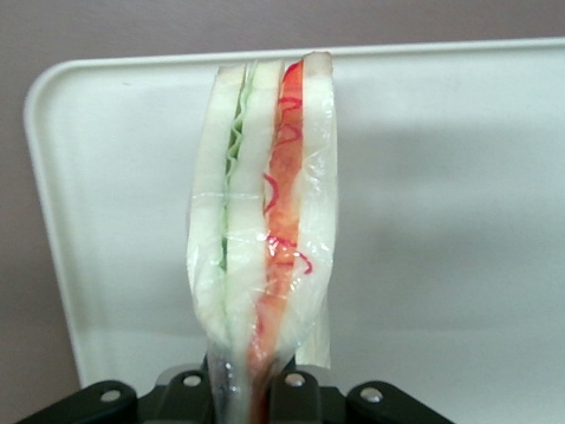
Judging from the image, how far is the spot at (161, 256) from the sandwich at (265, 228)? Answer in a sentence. Measured in 3D, the distance from the spot at (161, 256) to the sandwich at (265, 228) is 15.2 cm.
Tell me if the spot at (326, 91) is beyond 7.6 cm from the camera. yes
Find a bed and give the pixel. I'd need a view that shows the bed, and this one doesn't.
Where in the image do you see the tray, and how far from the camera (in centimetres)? (478, 239), 26.9 cm
